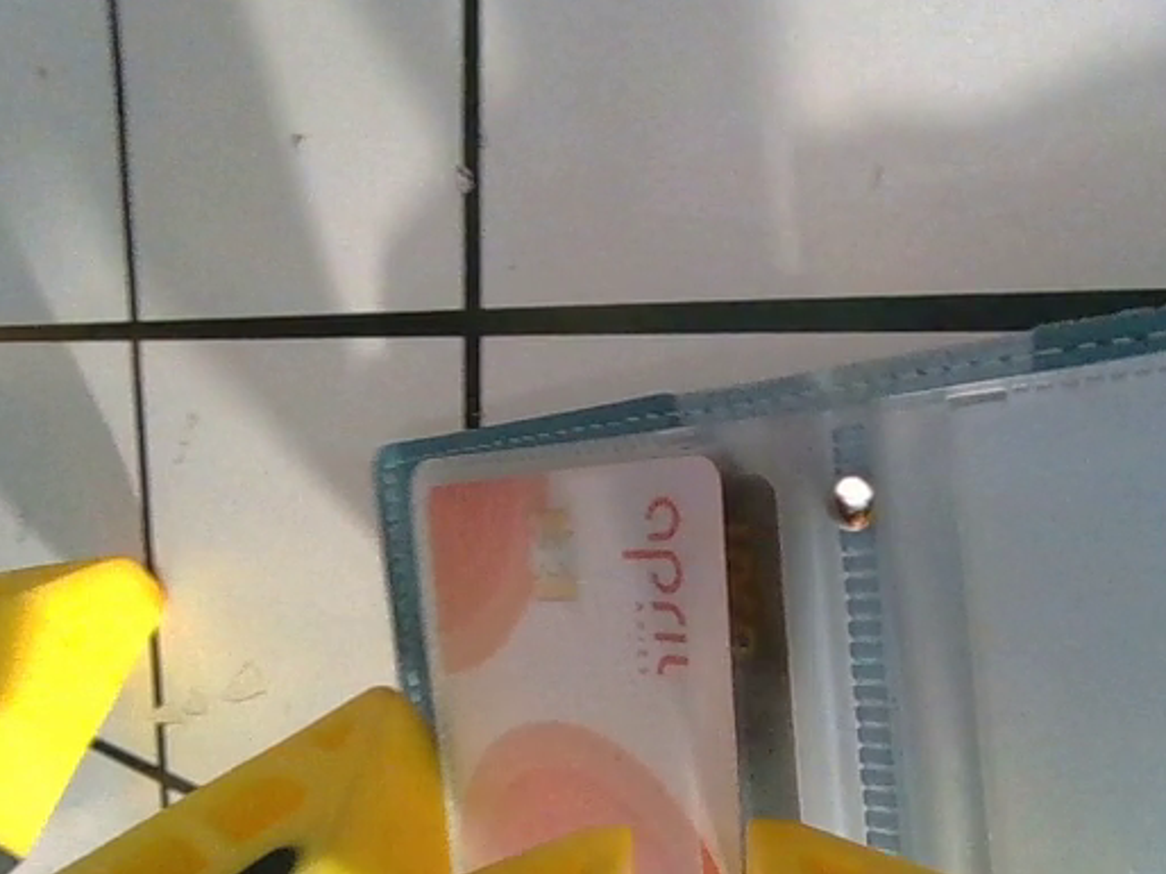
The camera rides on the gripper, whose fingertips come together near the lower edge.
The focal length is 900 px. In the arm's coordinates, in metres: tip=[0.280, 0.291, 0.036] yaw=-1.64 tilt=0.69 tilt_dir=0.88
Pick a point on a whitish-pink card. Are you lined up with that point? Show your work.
Whitish-pink card: pixel (588, 643)
Where the gripper would land, going straight down: (729, 839)
Gap right in the image ≈ -0.018 m
Gap up in the image ≈ 0.021 m
Image right, in the arm's axes = (cos(yaw), sin(yaw)) = (cos(-1.64), sin(-1.64)) = (-0.069, -0.998)
Image up, in the arm's axes = (-sin(yaw), cos(yaw)) = (0.998, -0.069)
Move = gap right · image right + gap up · image up = -0.018 · (-0.069, -0.998) + 0.021 · (0.998, -0.069) = (0.022, 0.017) m
Goal = tip + move = (0.280, 0.291) + (0.022, 0.017) = (0.302, 0.308) m
Length of the move = √(0.022² + 0.017²) = 0.028 m
Lined up (within 0.02 m)? 0.028 ≥ 0.02, so no
